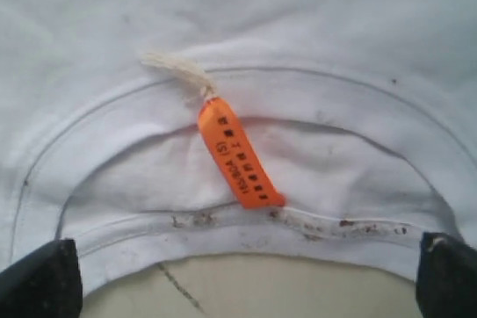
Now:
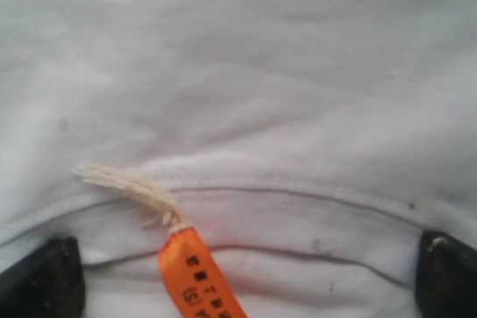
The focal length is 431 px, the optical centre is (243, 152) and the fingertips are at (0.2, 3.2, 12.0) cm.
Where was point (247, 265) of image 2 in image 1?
[266, 133]
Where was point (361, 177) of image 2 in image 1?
[353, 57]
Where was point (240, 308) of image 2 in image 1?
[259, 162]
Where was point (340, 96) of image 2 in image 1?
out of view
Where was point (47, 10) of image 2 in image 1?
out of view
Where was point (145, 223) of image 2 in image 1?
[188, 100]
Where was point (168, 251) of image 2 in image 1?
[204, 113]
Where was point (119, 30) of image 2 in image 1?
out of view
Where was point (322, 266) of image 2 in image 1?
[326, 136]
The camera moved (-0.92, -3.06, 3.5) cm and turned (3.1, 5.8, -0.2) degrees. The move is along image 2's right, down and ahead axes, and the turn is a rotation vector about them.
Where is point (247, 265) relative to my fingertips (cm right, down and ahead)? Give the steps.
Same point in image 1: (266, 133)
Lens distortion: small
With the camera's turn undone = (266, 133) rotated by (-3.1, -5.8, 0.2) degrees = (222, 156)
Disparity in y = 156 - 265 = -109 px
Pixels from centre = 156 - 152 = 4 px
Depth = (focal length · move down - pixels from centre · move ahead) / disparity = (431 · (-3.06) - 4 · 3.5) / (-109) = (-1318.86 - 14) / (-109) = -1332.86 / (-109) = 12.2 cm
Right of the camera = (x - centre x) · depth / focal length = (247 - 243) · 12.2 / 431 = 0.1 cm
Down from the camera = (y - centre y) · depth / focal length = (265 - 152) · 12.2 / 431 = 3.2 cm
From the fingertips = (right, down, depth) - fingertips = (0.1, 3.2, 12.2) - (0.2, 3.2, 12.0) = (-0.1, 0.0, 0.2) cm
Between the fingers? yes
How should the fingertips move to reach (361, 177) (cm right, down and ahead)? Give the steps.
Same point in image 1: (353, 57)
Lens distortion: small
With the camera's turn undone = (353, 57) rotated by (-3.1, -5.8, 0.2) degrees = (307, 83)
Disparity in y = 83 - 177 = -94 px
Pixels from centre = 83 - 152 = -69 px
Depth = (focal length · move down - pixels from centre · move ahead) / disparity = (431 · (-3.06) - (-69) · 3.5) / (-94) = (-1318.86 - (-241.5)) / (-94) = -1077.36 / (-94) = 11.5 cm
Right of the camera = (x - centre x) · depth / focal length = (361 - 243) · 11.5 / 431 = 3.1 cm
Down from the camera = (y - centre y) · depth / focal length = (177 - 152) · 11.5 / 431 = 0.7 cm
From the fingertips = (right, down, depth) - fingertips = (3.1, 0.7, 11.5) - (0.2, 3.2, 12.0) = (2.9, -2.5, -0.5) cm
Between the fingers? no
